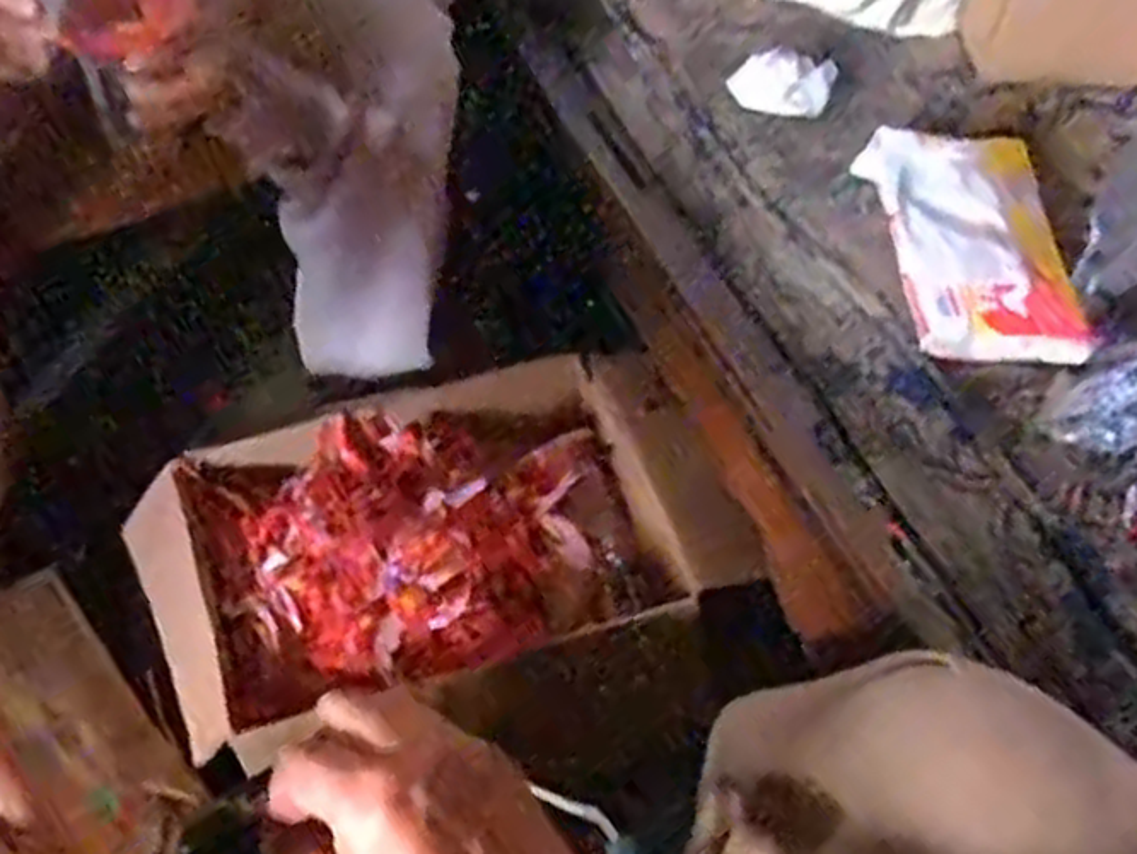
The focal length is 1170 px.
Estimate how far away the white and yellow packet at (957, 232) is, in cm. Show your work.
Edge pixels: (881, 126), (1082, 363)
Actual size ≈ 18.7 cm
Size in pixels = √((1082 − 881)² + (363 − 126)²) = 311 px
Distance from the camera = focal length × actual size / size in pixels = 1170 × 18.7 / 311 = 70.4 cm
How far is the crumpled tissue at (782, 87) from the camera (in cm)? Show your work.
Edge pixels: (727, 77), (828, 102)
Actual size ≈ 7.3 cm
Size in pixels = √((828 − 727)² + (102 − 77)²) = 104 px
Distance from the camera = focal length × actual size / size in pixels = 1170 × 7.3 / 104 = 82.1 cm
